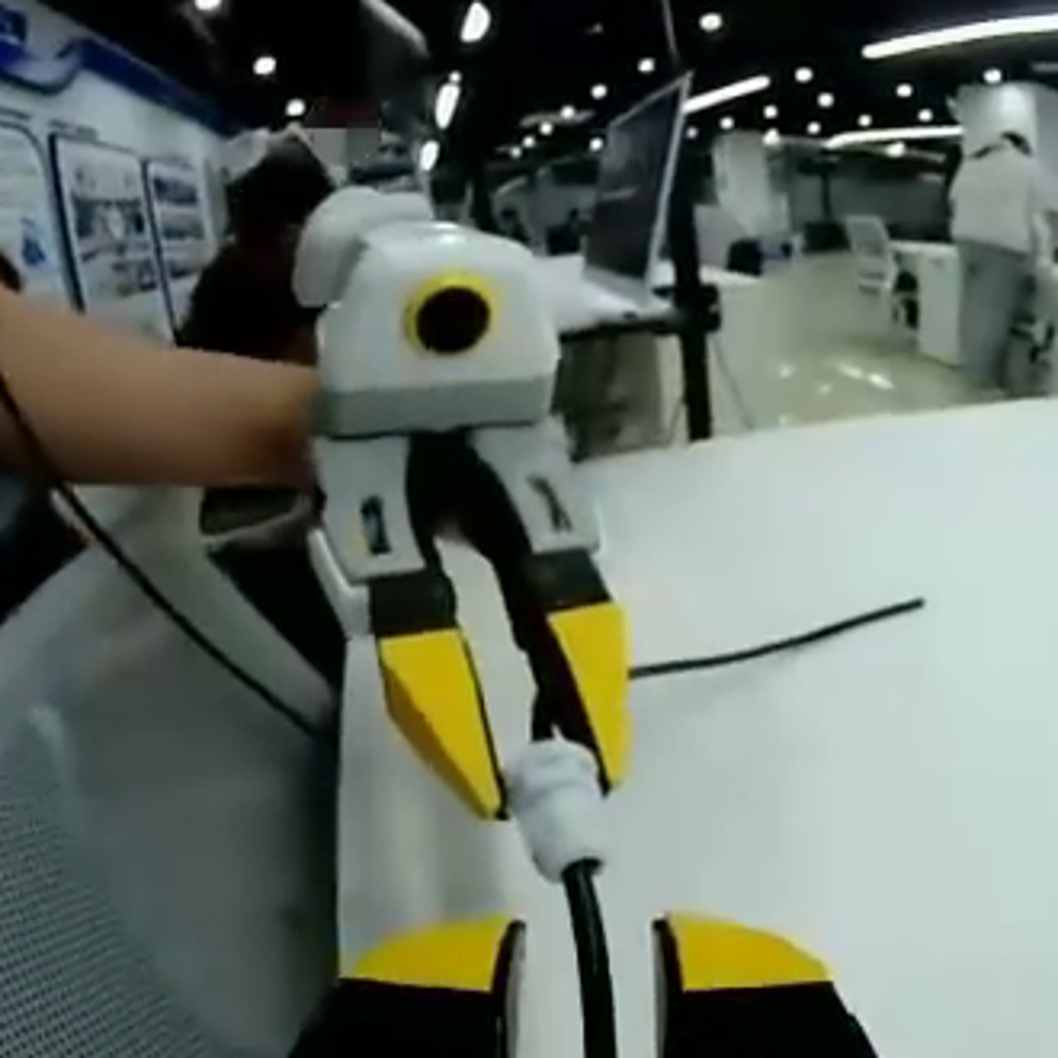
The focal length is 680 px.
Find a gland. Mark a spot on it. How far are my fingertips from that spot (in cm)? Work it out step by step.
Where the fingertips would meet: pixel (578, 900), depth ≈ 12.5 cm
Gland: pixel (553, 774), depth ≈ 14.4 cm
Forward = object depth - fingertip depth = 14.4 - 12.5 = 1.9 cm
Right of the fingertips ≈ -0.5 cm
Down from the fingertips ≈ -2.2 cm
Total distance = √(forward² + right² + down²) = √(1.9² + (-0.5)² + (-2.2)²) = 2.9 cm
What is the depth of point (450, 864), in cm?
28.5
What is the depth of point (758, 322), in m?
2.06
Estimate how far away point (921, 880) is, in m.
0.24
